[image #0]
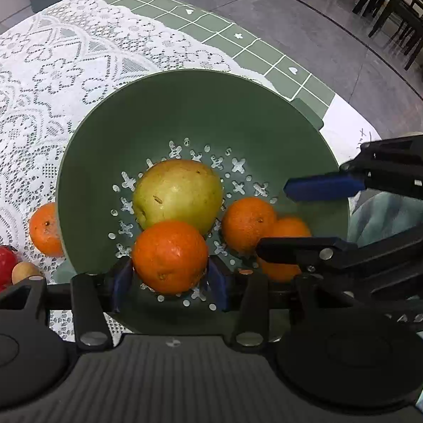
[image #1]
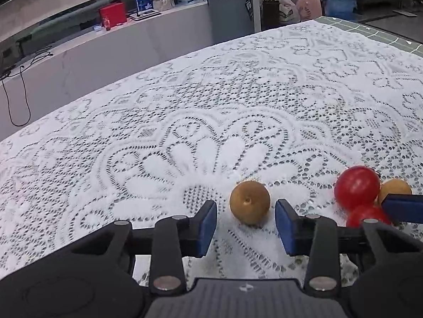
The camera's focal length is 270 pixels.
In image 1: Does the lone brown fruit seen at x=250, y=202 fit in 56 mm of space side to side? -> Yes
